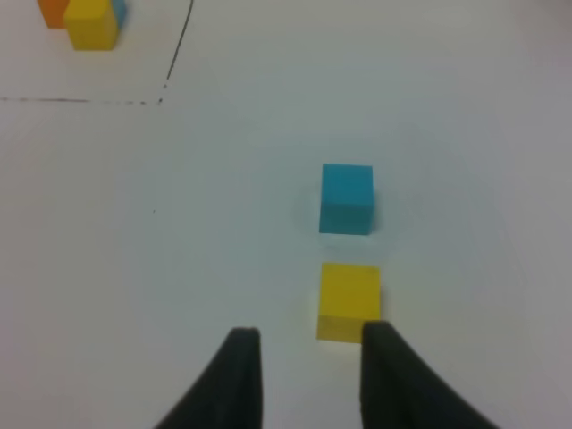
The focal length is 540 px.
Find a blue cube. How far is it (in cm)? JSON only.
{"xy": [348, 198], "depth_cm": 40.3}
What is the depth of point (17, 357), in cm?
35.9
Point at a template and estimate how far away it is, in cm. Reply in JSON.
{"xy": [84, 20], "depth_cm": 53.6}
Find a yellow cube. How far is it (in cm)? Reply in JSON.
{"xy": [349, 299], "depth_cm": 35.5}
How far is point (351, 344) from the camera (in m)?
0.365
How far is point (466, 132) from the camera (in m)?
0.495
